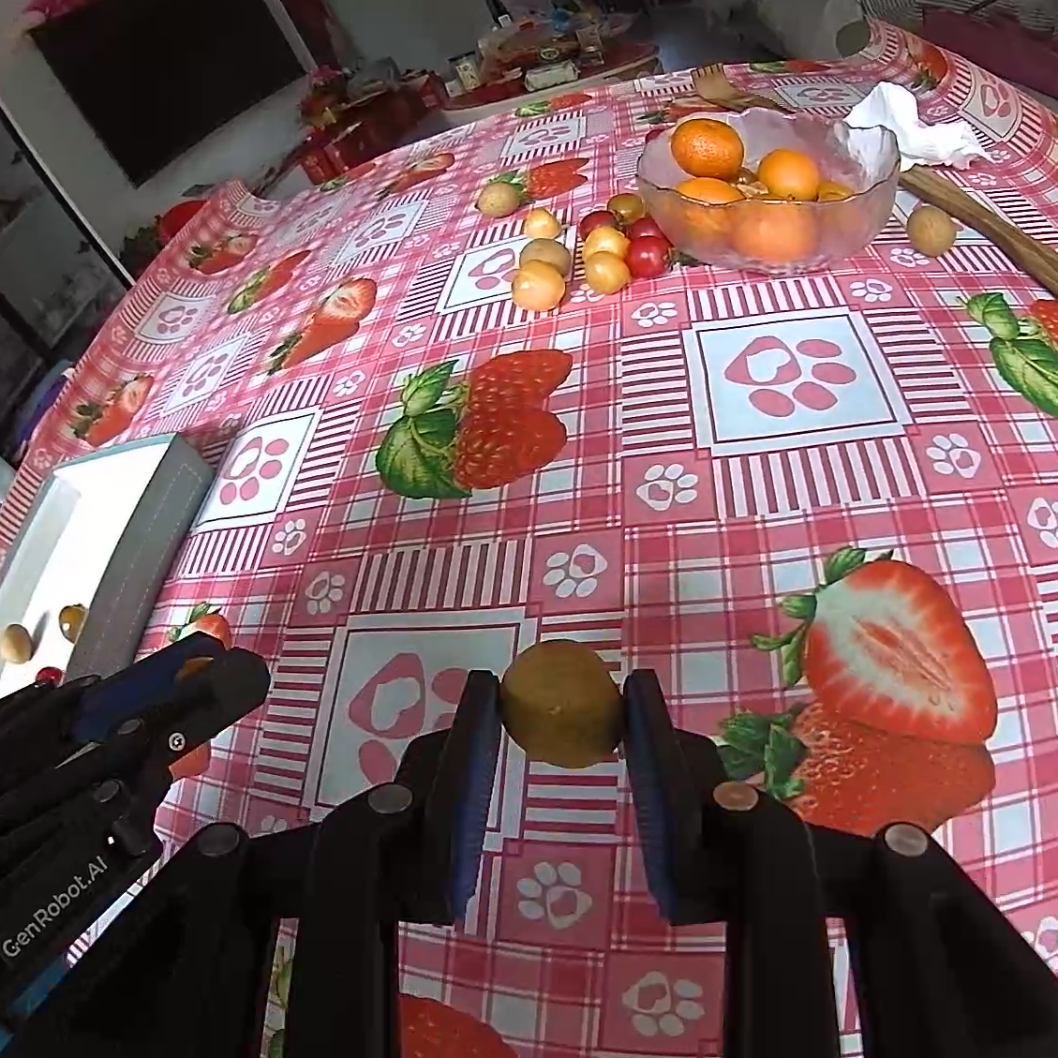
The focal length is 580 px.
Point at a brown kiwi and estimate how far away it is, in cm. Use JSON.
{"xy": [561, 713], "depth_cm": 10.5}
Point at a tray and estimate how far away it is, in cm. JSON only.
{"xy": [147, 533], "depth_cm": 23.4}
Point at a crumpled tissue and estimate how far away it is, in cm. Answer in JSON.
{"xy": [911, 135], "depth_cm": 21.7}
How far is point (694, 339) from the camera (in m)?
0.215
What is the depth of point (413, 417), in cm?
24.2
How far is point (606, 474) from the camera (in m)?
0.192
